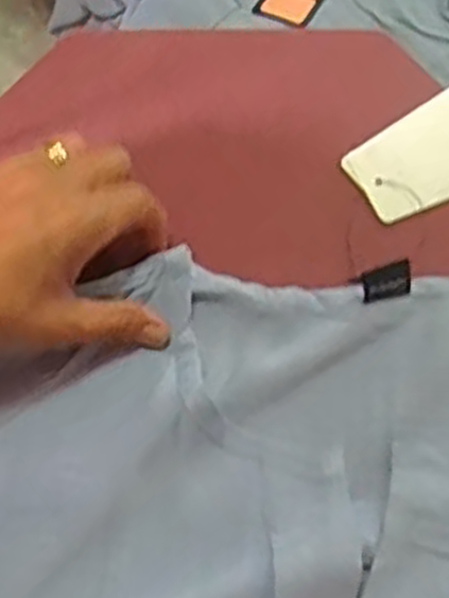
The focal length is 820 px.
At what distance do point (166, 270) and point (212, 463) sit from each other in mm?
98

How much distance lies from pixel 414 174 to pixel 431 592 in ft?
0.701

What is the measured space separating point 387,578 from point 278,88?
26.4 centimetres

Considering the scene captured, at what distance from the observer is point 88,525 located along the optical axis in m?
0.363

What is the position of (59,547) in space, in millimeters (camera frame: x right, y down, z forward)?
(-73, 111, 359)

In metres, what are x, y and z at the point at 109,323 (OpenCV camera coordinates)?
(-0.054, 0.012, 0.382)

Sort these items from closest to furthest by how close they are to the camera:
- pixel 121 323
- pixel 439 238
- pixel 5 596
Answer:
pixel 5 596 → pixel 121 323 → pixel 439 238

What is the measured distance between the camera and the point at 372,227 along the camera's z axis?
1.436 ft

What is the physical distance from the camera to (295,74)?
18.39 inches

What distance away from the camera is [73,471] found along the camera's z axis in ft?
1.224

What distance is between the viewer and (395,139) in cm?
45.6

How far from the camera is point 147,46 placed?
1.526ft

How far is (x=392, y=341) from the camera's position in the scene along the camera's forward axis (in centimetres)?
40.6

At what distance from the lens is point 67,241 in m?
0.349

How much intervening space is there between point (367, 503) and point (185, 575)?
0.090 metres

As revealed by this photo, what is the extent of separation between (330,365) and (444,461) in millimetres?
69

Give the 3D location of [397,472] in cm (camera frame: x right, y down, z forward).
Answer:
(8.0, 8.1, 38.4)

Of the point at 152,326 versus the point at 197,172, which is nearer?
the point at 152,326

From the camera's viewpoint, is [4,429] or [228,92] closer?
[4,429]

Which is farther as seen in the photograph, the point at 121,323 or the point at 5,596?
the point at 121,323

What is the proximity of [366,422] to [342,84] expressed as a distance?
7.67 inches

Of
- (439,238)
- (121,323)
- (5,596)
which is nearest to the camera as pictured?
(5,596)

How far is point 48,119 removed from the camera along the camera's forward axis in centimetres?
44.7
